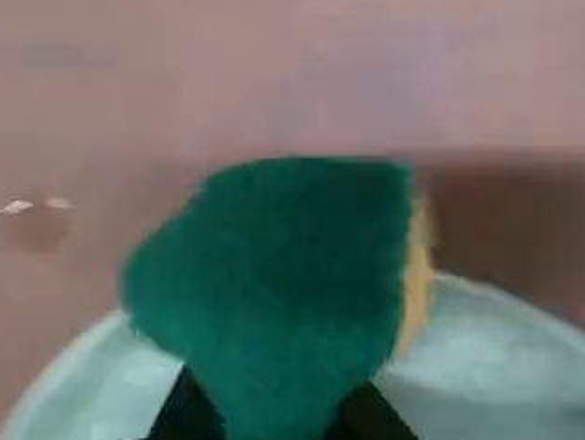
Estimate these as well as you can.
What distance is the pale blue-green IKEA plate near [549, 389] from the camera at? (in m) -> Roughly 0.152 metres.
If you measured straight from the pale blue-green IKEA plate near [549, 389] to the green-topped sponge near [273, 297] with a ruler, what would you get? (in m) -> 0.072 metres
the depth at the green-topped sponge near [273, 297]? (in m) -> About 0.116 metres.
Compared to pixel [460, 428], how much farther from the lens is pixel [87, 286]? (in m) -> by 0.024 metres
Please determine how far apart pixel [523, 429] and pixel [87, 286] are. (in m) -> That's roughly 0.110 metres.
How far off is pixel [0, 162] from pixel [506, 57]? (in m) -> 0.129 metres
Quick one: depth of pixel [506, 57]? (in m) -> Maybe 0.151 metres.
